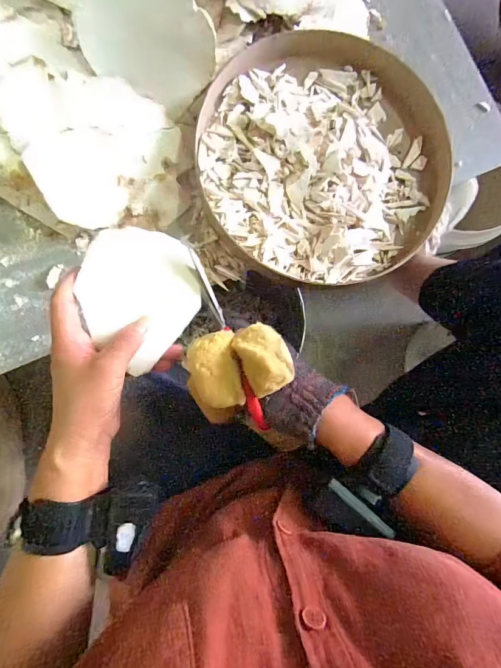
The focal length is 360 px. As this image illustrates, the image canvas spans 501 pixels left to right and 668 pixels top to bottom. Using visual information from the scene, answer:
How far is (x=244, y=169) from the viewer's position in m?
0.426

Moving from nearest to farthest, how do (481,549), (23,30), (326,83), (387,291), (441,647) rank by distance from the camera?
1. (441,647)
2. (481,549)
3. (23,30)
4. (326,83)
5. (387,291)

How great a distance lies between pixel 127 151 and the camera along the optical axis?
39.7 centimetres

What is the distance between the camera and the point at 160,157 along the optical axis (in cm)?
41.4

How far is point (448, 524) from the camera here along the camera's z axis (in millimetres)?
254

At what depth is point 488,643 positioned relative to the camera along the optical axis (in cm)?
16.7

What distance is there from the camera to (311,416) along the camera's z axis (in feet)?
0.937

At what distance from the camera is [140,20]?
37.0 cm

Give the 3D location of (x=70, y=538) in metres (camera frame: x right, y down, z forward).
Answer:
(-0.133, 0.151, 0.263)

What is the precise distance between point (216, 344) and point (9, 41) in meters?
0.383

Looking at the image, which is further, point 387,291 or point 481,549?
point 387,291

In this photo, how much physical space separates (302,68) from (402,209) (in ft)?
0.729

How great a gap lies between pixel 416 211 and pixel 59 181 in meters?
0.416

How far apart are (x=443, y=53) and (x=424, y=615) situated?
0.634 meters

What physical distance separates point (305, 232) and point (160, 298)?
0.201 meters

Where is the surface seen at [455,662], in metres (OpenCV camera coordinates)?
(0.094, 0.150, 0.162)

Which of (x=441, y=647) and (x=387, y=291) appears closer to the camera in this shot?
(x=441, y=647)

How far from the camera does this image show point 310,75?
0.446m

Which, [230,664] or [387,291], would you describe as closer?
[230,664]

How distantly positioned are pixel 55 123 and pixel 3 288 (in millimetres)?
190

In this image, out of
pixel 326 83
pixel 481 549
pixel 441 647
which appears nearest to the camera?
pixel 441 647

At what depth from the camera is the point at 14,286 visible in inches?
16.33

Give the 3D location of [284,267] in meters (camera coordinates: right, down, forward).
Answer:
(0.040, -0.078, 0.419)
